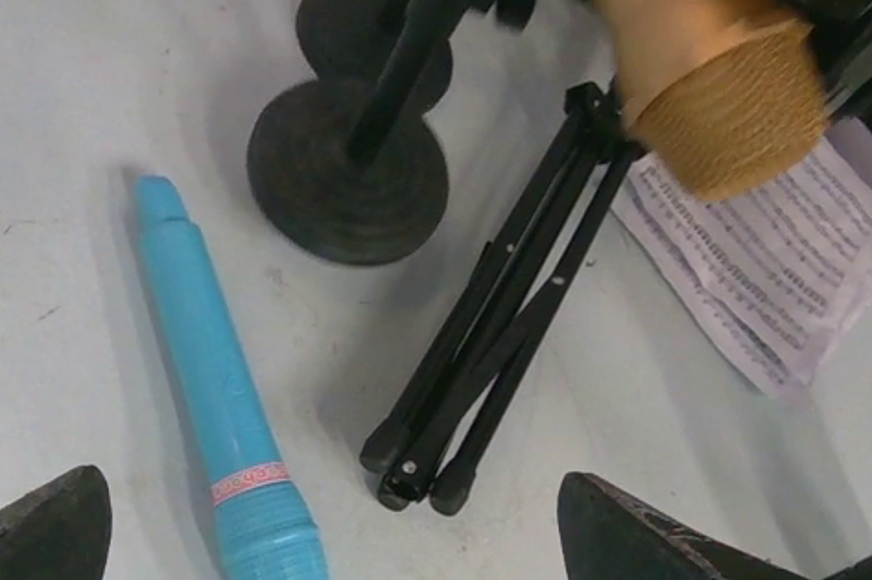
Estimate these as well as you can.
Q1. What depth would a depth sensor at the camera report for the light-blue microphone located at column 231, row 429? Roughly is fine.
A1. Somewhere near 0.36 m.

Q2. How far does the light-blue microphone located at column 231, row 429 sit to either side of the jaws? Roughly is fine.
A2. Looks like 0.05 m left.

